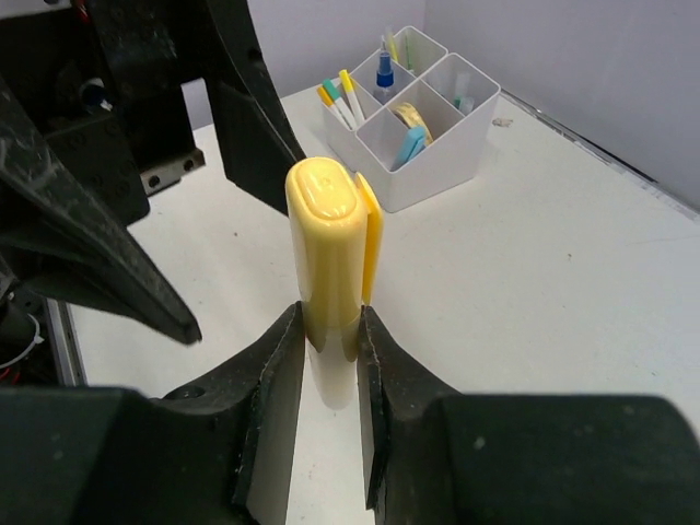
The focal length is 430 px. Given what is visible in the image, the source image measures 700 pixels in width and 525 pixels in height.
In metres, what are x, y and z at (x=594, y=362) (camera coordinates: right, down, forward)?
(0.243, 0.093, 0.423)

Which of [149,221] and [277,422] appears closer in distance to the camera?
[277,422]

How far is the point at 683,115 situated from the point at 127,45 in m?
0.634

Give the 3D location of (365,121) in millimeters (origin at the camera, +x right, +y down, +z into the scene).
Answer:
(20, -186, 543)

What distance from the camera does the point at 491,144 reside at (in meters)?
0.632

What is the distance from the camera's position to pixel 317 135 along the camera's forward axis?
2.179ft

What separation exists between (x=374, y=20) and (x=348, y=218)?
0.823 m

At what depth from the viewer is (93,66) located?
0.166m

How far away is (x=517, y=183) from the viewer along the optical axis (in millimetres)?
581

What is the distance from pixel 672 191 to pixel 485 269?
1.046 feet

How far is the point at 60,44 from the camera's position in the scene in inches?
6.12

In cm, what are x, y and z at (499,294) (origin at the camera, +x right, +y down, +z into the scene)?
(16.6, 2.9, 47.6)

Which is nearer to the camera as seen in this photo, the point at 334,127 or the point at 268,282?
the point at 268,282

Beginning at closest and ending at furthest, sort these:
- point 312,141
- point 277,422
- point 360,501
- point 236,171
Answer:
point 277,422 → point 236,171 → point 360,501 → point 312,141

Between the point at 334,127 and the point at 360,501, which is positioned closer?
the point at 360,501

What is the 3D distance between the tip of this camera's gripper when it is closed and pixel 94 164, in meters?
0.113

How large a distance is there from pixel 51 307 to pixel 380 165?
0.417 meters

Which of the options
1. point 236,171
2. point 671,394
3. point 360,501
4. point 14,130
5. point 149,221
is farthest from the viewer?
point 149,221

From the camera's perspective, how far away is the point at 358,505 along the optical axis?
14.09 inches

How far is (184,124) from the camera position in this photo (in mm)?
207

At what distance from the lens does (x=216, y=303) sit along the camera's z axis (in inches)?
19.19

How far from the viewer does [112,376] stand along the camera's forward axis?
0.439 m

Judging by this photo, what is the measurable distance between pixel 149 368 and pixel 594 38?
69.9cm

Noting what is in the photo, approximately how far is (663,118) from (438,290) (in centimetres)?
38.6

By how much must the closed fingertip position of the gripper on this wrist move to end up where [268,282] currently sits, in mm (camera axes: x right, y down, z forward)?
(-89, 0, 352)

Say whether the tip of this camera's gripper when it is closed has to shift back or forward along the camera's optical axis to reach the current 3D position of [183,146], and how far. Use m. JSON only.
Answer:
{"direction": "forward", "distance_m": 0.062}

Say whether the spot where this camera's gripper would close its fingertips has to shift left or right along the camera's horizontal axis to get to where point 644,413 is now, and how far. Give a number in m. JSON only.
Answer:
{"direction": "right", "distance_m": 0.030}
